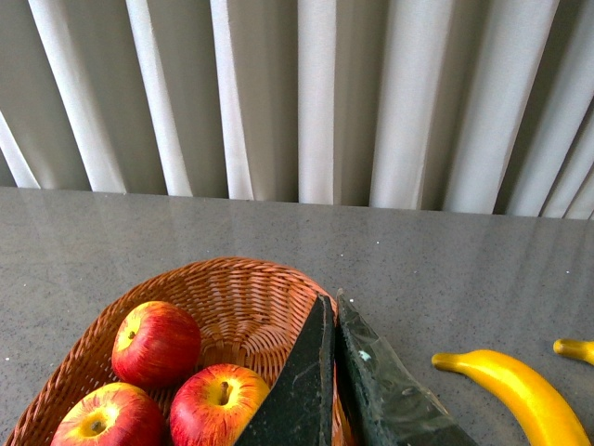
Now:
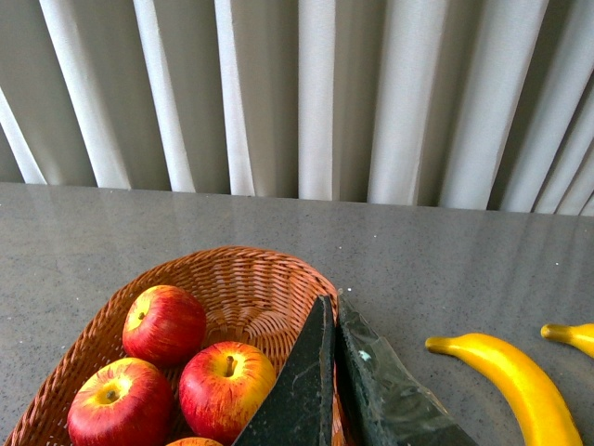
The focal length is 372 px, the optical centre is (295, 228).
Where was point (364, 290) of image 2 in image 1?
[367, 301]
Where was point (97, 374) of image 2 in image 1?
[83, 402]
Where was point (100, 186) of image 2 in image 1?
[95, 190]
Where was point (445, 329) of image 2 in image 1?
[452, 343]
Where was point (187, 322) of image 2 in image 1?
[180, 342]
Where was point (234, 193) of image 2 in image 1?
[232, 197]
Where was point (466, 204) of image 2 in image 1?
[471, 208]
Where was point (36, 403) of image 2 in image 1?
[16, 435]
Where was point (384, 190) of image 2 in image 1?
[387, 193]
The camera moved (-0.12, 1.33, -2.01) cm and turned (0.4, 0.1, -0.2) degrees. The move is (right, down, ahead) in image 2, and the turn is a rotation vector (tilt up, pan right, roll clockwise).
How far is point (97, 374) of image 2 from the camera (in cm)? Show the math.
Match in image 1: (83, 402)
Lens distortion: small
Without the rotation = (83, 402) rotated by (-0.4, -0.1, 0.2) degrees = (81, 405)
Disparity in y = 405 - 374 = 31 px
Pixels from centre = 405 - 228 = 177 px
Depth = (focal length * move down - pixels from centre * move ahead) / disparity = (372 * 1.33 - 177 * (-2.01)) / 31 = (494.76 - (-355.77)) / 31 = 850.53 / 31 = 27.4 cm
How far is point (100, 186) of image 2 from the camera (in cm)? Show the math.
Match in image 1: (95, 190)
Lens distortion: small
Without the rotation = (95, 190) rotated by (-0.4, -0.1, 0.2) degrees = (94, 192)
Disparity in x = 94 - 100 = -6 px, too small to triangulate
Depth: about 73.3 cm
